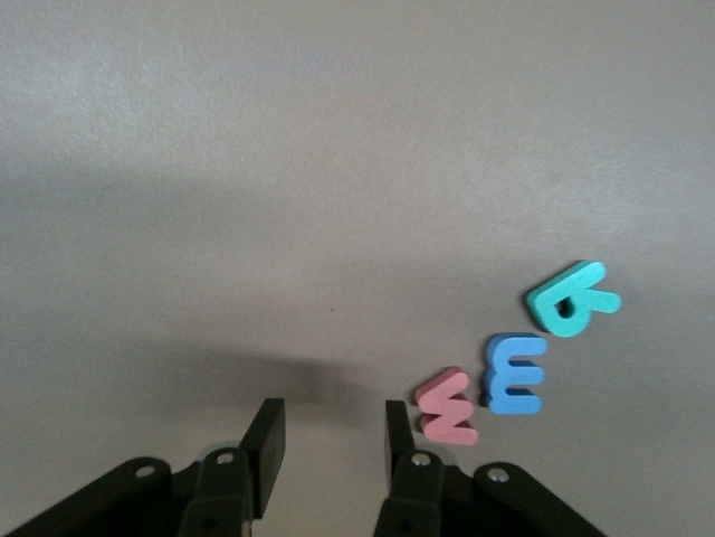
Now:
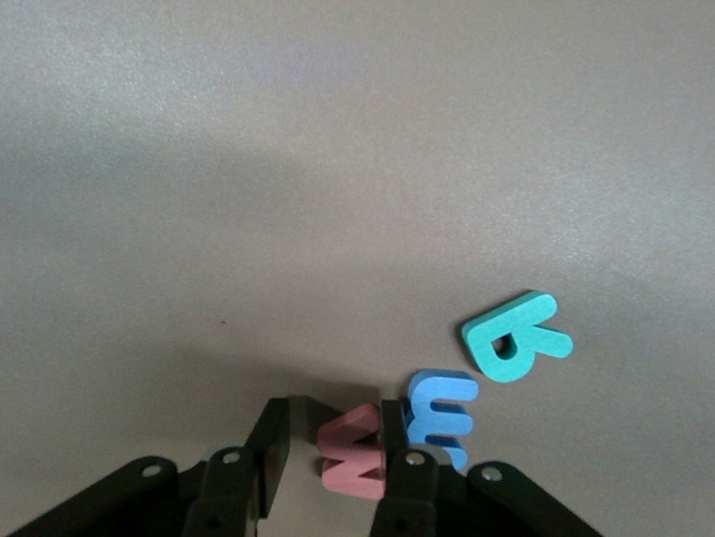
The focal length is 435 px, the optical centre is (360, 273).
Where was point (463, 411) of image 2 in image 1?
[534, 364]
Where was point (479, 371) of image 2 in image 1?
[545, 330]
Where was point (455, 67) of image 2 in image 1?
[508, 85]
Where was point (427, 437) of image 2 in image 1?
[507, 390]
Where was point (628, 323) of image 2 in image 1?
[662, 280]
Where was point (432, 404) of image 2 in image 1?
[510, 361]
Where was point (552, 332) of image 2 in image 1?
[602, 293]
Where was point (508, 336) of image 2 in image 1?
[567, 299]
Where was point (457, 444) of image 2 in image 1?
[531, 393]
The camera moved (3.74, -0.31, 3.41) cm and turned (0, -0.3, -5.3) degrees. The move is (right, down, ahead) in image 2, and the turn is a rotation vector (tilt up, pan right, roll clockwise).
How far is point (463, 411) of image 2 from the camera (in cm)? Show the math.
Same point in image 1: (534, 364)
Lens distortion: small
With the camera's turn undone = (534, 364) rotated by (0, 0.3, 5.3) degrees = (527, 380)
Disparity in x = 527 - 463 = 64 px
Pixels from centre = 527 - 360 = 167 px
Depth = (focal length * move right - pixels from centre * move ahead) / disparity = (435 * 3.74 - 167 * 3.41) / 64 = (1626.9 - 569.47) / 64 = 1057.43 / 64 = 16.5 cm
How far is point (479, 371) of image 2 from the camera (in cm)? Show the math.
Same point in image 1: (545, 330)
Lens distortion: small
With the camera's turn undone = (545, 330) rotated by (0, 0.3, 5.3) degrees = (542, 347)
Disparity in x = 542 - 479 = 63 px
Pixels from centre = 542 - 360 = 182 px
Depth = (focal length * move right - pixels from centre * move ahead) / disparity = (435 * 3.74 - 182 * 3.41) / 63 = (1626.9 - 620.62) / 63 = 1006.28 / 63 = 16.0 cm
